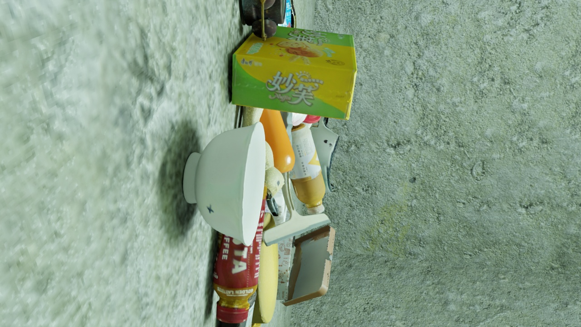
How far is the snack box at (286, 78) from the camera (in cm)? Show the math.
Endpoints: (232, 73), (356, 73)
Real size ≈ 18.1 cm
Apparent size = 356 - 232 = 124 px
Focal length ≈ 420 px
Depth = focal length × real size / apparent size = 420 × 18.1 / 124 = 61.3 cm
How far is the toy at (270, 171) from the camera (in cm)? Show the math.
Endpoints: (247, 106), (273, 197)
Real size ≈ 13.5 cm
Apparent size = √((273 - 247)² + (197 - 106)²) = 95 px
Depth = focal length × real size / apparent size = 420 × 13.5 / 95 = 59.7 cm
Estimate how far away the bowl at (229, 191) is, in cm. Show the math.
Endpoints: (255, 123), (247, 246)
Real size ≈ 11.8 cm
Apparent size = √((255 - 247)² + (246 - 123)²) = 123 px
Depth = focal length × real size / apparent size = 420 × 11.8 / 123 = 40.3 cm
